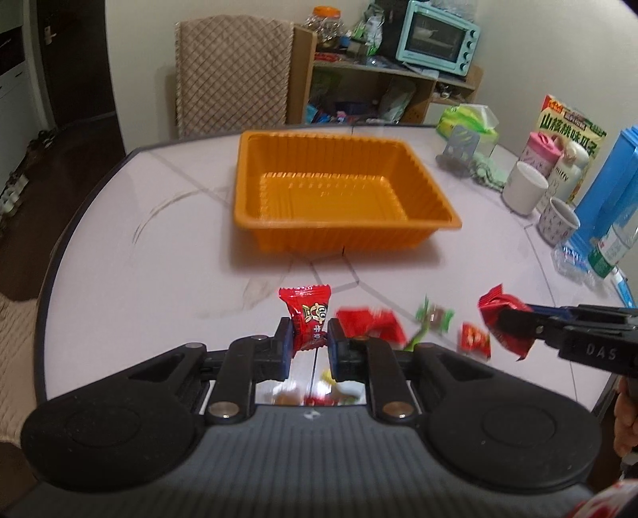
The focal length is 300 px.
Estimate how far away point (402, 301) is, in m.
0.338
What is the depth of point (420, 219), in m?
0.408
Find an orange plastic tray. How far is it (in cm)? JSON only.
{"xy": [309, 191], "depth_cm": 44.7}
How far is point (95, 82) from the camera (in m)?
1.823
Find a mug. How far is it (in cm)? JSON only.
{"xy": [526, 186], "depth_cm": 46.3}
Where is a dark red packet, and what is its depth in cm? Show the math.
Pixel: (306, 303)
Edges: (304, 287), (309, 349)
Size in the image = sqrt((309 - 304)**2 + (349 - 287)**2) = 62 px
True size ~ 3.4 cm
Depth = focal length * true size / size in the image = 300 * 3.4 / 62 = 16.5 cm
